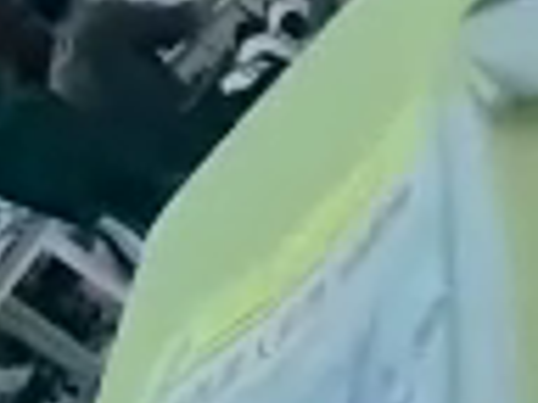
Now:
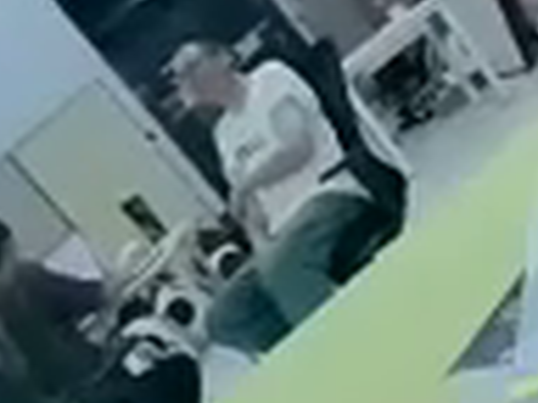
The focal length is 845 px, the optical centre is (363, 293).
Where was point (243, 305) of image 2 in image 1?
[325, 6]
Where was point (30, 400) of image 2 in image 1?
[117, 138]
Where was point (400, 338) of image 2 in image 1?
[442, 1]
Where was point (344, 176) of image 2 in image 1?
out of view
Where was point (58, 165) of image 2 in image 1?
out of view
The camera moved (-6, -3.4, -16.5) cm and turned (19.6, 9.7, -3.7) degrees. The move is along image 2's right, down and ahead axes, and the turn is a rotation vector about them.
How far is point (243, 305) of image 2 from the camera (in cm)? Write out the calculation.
In image 1: (325, 6)
Lens distortion: too large to triangulate
Estimated depth ~ 237.0 cm
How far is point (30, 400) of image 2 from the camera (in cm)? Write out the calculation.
In image 1: (117, 138)
Lens distortion: too large to triangulate
Estimated depth ~ 216.4 cm
